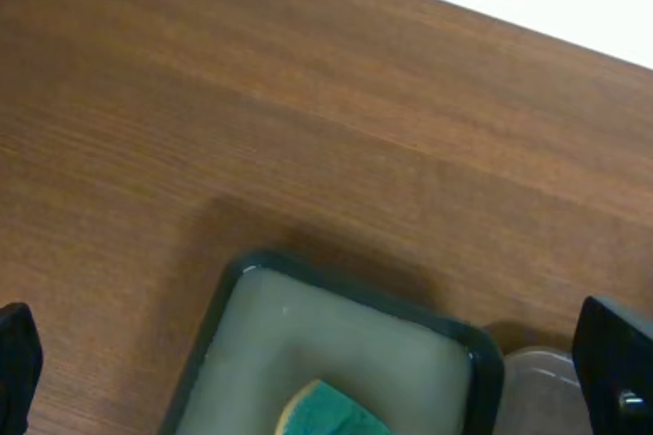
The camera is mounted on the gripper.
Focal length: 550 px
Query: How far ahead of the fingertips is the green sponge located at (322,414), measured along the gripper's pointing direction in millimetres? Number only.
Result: 150
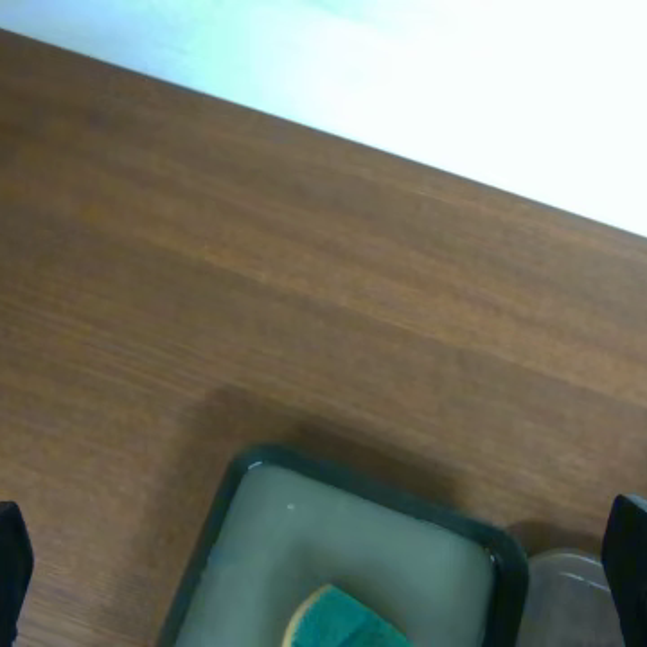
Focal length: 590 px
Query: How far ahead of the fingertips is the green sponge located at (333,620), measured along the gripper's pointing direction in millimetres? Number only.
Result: 151
